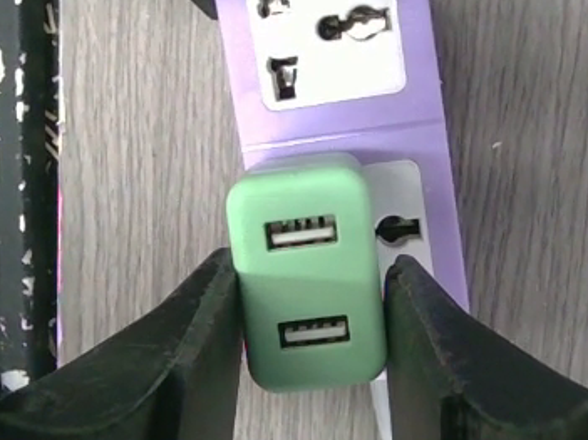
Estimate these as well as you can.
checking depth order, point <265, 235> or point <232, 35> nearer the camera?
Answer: Point <265, 235>
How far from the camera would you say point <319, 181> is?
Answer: 0.13 meters
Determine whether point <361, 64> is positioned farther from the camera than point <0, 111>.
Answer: No
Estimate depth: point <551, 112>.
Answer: 0.19 meters
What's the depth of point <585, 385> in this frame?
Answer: 0.20 meters
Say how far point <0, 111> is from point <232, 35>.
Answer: 0.08 meters
